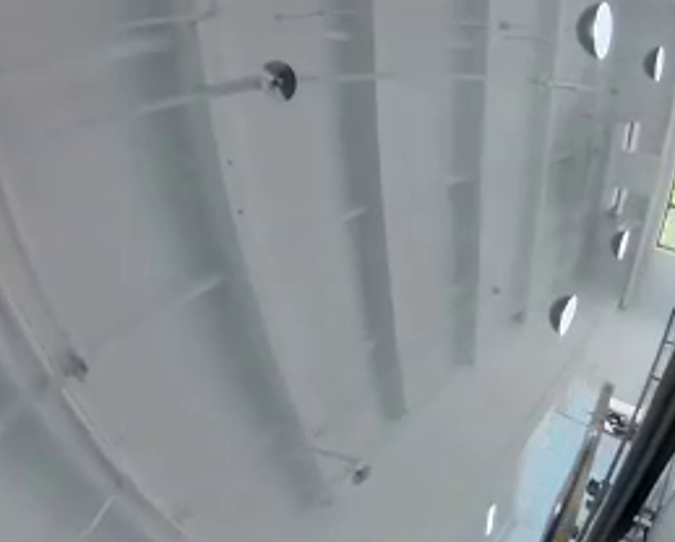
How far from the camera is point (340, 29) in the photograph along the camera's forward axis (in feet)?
10.129

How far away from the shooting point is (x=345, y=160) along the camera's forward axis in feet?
11.446

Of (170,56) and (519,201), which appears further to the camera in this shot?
(519,201)

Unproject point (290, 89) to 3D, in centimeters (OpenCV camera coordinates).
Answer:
(-26.1, -88.8, 199.6)

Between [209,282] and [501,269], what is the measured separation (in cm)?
373.6

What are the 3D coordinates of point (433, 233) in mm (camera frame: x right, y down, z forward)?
(1034, -439, 4290)

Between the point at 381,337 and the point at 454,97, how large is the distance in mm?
2654

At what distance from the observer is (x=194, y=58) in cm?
231.1

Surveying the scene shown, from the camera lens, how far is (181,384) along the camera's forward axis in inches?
109.95

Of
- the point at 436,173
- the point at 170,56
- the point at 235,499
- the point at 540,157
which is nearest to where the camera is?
the point at 170,56

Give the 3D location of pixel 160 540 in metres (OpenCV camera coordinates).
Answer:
(-1.437, 1.834, 2.522)

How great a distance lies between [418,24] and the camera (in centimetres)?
341.4

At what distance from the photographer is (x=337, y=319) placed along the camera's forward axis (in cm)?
383.2

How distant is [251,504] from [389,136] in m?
3.518

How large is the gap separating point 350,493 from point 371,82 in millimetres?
4069

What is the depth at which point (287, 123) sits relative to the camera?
9.953ft

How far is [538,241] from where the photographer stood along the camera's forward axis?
509.9 cm

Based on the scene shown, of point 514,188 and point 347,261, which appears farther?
point 514,188

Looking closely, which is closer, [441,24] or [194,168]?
[194,168]

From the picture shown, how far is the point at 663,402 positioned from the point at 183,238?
8.978 ft

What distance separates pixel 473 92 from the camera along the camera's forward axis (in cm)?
397.7

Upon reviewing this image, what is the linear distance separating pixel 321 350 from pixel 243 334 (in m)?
0.877

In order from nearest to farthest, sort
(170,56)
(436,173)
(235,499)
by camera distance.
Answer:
(170,56)
(235,499)
(436,173)
